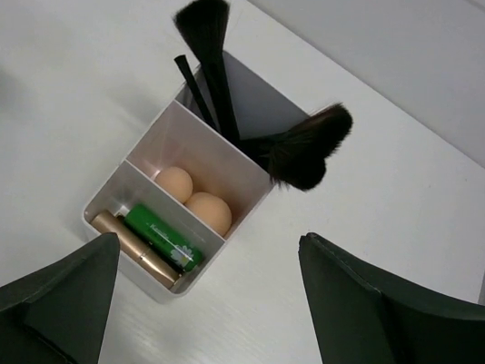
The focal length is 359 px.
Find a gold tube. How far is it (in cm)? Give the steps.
Location: (132, 247)
Edges: (97, 215), (176, 282)
Size in pixels = √((176 − 97)² + (282 − 215)²) = 104 px
True size ≈ 8.0 cm
Distance = focal length × true size / size in pixels = 359 × 8.0 / 104 = 27.6 cm
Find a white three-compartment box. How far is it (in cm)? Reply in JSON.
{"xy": [120, 187], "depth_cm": 28.0}
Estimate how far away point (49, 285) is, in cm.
9.2
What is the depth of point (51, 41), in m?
0.379
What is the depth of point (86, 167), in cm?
33.6
